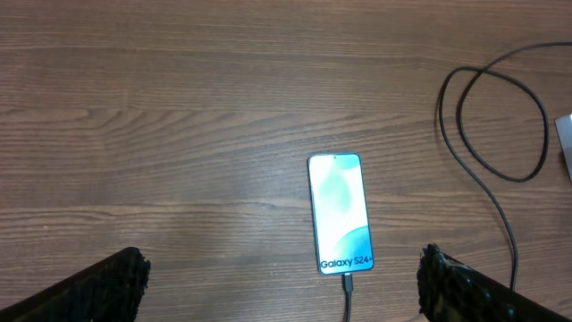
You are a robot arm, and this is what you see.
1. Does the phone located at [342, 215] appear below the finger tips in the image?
no
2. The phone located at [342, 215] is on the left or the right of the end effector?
right
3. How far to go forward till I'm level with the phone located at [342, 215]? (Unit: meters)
0.247
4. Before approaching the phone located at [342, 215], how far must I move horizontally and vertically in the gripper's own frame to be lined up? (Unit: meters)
right 0.075, down 0.163
